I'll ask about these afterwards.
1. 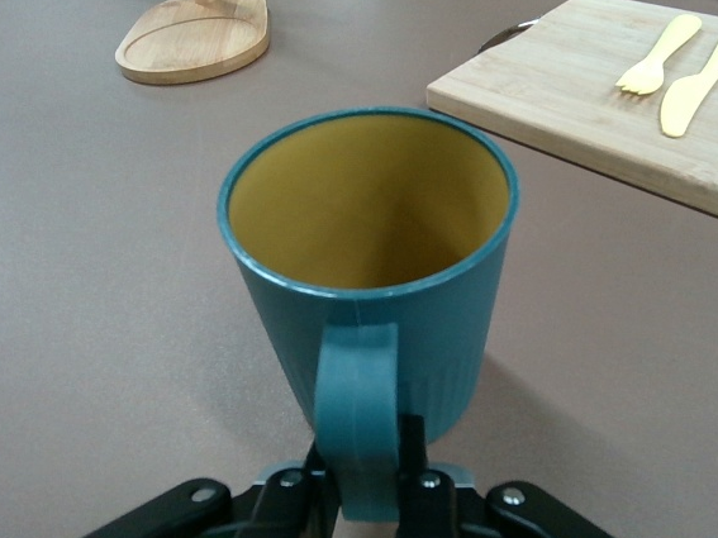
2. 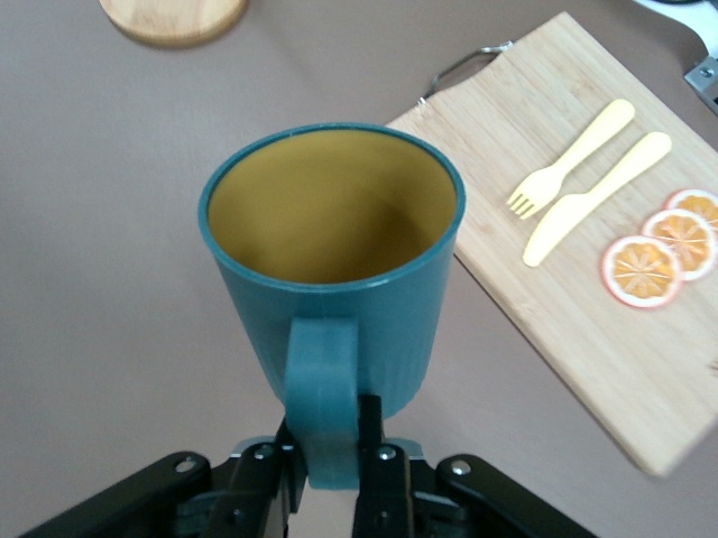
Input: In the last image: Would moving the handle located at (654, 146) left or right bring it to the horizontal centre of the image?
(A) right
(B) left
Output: (B) left
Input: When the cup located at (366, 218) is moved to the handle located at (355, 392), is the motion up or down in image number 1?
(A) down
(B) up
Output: (A) down
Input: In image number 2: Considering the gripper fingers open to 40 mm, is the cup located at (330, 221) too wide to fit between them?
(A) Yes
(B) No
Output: (A) Yes
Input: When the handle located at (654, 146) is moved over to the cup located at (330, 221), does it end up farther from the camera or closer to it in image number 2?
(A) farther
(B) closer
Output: (B) closer
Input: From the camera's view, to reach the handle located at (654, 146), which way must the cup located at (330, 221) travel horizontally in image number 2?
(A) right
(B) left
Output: (A) right
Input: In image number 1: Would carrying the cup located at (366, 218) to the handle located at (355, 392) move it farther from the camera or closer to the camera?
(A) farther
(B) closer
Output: (B) closer
